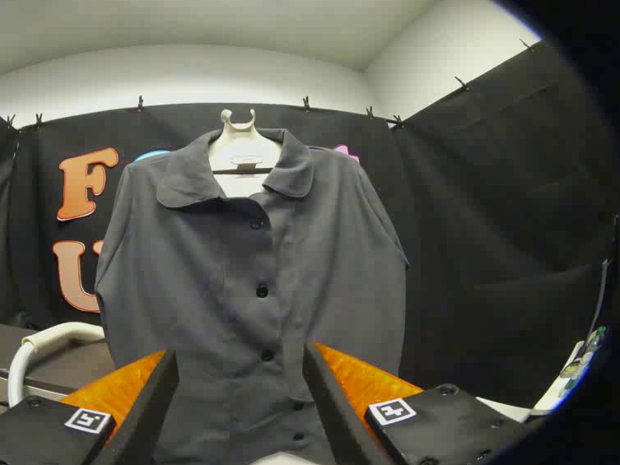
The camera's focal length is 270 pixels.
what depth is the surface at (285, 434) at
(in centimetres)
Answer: 28.3
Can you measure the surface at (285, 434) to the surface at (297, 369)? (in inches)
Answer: 5.0
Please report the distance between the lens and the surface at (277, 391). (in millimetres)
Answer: 298
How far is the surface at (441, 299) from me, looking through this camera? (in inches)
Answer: 44.1
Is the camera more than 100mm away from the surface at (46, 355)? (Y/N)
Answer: Y
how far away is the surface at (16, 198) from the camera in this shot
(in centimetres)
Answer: 63.2
